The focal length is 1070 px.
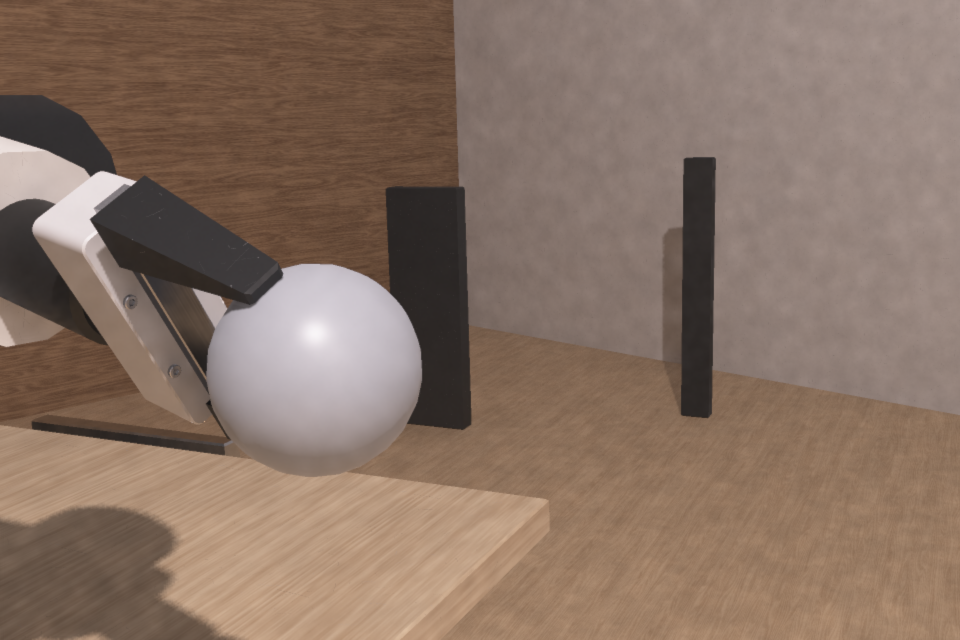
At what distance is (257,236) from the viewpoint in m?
3.934

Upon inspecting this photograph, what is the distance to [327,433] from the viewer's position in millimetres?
310

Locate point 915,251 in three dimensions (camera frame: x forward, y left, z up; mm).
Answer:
(3188, -1295, 204)

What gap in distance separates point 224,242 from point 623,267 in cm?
373.5

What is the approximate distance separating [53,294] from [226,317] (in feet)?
0.336

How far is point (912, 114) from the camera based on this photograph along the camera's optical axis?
313.1 centimetres

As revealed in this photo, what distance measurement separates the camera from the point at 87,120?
344.6 cm

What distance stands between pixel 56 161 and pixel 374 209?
388.2cm

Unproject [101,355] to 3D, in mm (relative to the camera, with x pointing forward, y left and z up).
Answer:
(3575, 1263, -118)

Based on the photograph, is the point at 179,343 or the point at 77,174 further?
the point at 77,174

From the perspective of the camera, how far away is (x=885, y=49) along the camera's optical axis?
3.160m

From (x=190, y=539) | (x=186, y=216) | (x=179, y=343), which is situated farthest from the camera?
(x=190, y=539)

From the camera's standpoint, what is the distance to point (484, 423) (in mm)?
3214

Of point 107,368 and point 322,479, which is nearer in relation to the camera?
point 322,479

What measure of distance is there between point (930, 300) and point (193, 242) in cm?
318.7

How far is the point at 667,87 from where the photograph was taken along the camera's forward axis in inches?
147.18

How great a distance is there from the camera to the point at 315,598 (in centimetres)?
71.0

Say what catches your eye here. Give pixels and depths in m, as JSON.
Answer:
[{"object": "ball", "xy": [315, 371], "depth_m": 0.304}]
